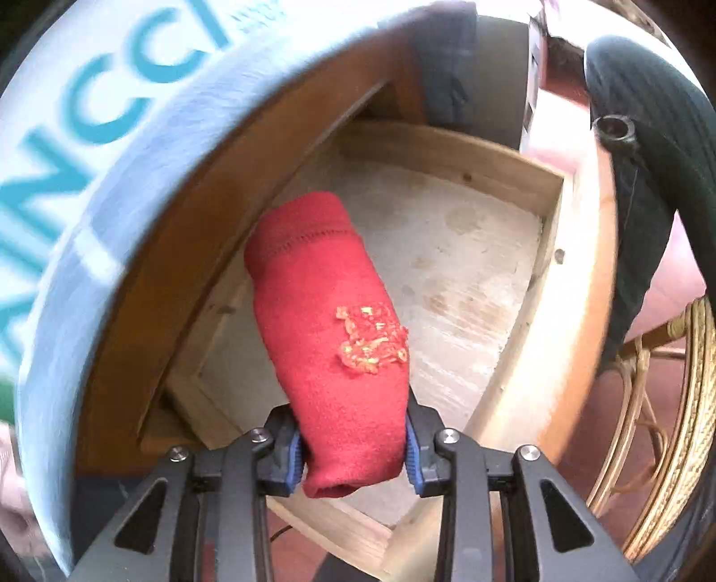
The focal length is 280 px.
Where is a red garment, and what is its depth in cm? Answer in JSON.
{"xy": [331, 340], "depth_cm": 8.5}
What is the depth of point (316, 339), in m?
0.086
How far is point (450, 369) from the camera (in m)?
0.216
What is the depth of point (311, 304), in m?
0.089
